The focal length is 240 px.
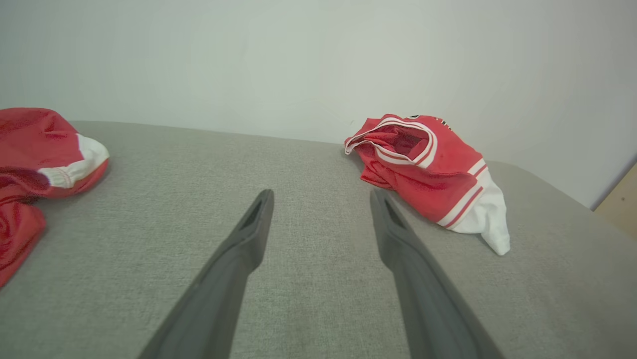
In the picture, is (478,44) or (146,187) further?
(478,44)

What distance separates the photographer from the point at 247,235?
0.08 m

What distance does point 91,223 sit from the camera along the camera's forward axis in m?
0.21

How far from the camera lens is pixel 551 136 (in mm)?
781

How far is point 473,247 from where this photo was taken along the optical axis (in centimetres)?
27.5

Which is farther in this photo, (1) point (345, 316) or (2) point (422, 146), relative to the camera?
(2) point (422, 146)

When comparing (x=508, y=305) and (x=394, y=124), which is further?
(x=394, y=124)

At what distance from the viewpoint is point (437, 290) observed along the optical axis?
0.06 m

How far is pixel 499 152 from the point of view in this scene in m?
0.78

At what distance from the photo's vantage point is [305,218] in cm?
26.0

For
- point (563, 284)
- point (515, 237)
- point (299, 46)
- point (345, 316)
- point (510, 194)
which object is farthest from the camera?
point (299, 46)

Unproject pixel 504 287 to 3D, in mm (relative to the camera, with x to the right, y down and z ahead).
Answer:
(187, 99, 239)

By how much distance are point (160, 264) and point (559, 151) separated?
118.0 centimetres

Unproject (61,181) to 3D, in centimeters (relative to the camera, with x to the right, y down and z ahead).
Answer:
(-22.9, -0.7, 20.3)

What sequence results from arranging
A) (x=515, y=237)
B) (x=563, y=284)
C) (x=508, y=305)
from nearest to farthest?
(x=508, y=305) < (x=563, y=284) < (x=515, y=237)

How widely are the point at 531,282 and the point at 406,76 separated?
51.7 centimetres

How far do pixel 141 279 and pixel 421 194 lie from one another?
11.36 inches

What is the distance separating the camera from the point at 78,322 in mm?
148

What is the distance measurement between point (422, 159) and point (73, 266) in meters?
0.34

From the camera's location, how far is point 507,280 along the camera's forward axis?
24.7 centimetres

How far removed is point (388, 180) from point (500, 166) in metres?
0.42

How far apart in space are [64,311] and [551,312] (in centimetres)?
40.9

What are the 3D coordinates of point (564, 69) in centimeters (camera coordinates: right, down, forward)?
(70.8, -34.9, 66.1)
